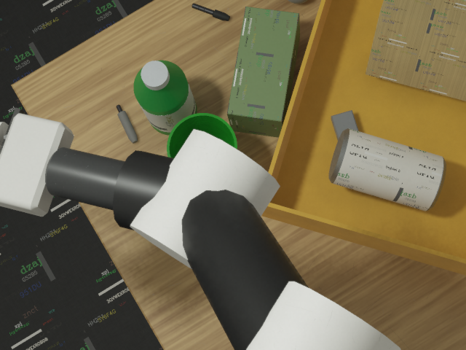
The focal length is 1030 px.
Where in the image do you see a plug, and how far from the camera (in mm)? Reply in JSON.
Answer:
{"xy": [212, 12], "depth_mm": 1290}

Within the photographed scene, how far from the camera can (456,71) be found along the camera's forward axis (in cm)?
118.7

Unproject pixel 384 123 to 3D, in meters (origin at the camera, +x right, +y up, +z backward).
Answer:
(0.183, 0.062, -1.247)

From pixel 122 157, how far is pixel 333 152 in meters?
0.258

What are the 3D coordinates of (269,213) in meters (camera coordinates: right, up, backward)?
(0.043, -0.044, -1.201)

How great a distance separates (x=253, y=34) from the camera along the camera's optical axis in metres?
1.209

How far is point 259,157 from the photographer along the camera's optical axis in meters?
1.252

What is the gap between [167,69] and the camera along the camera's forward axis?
113.3 centimetres

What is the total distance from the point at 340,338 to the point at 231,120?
0.589 m

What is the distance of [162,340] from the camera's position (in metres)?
1.212

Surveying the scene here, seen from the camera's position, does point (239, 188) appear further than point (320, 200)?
No

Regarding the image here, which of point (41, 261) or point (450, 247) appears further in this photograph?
point (41, 261)

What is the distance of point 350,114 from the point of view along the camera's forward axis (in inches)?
48.63

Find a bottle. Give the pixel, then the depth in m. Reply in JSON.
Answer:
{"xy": [164, 95], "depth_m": 1.152}

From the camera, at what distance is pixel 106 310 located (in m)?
2.051

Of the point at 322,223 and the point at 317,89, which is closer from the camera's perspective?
the point at 322,223

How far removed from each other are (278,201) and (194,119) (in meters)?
0.148

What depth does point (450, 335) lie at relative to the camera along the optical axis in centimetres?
118.8

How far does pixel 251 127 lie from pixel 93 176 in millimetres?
376
